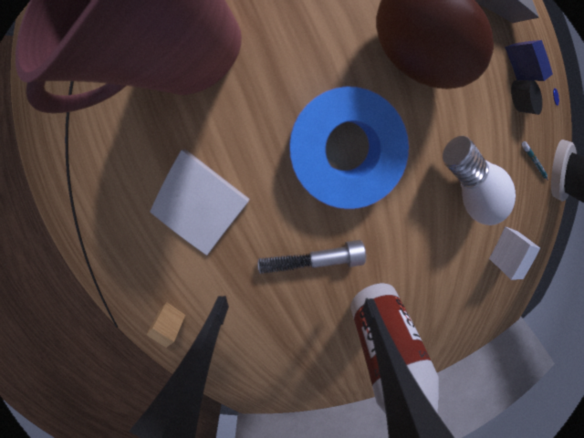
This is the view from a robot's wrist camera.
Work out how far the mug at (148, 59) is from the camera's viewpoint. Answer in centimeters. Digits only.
4.5

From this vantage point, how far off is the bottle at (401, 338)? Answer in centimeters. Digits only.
11.7

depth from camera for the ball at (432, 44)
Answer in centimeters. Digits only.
5.3

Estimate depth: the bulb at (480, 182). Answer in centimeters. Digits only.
9.7

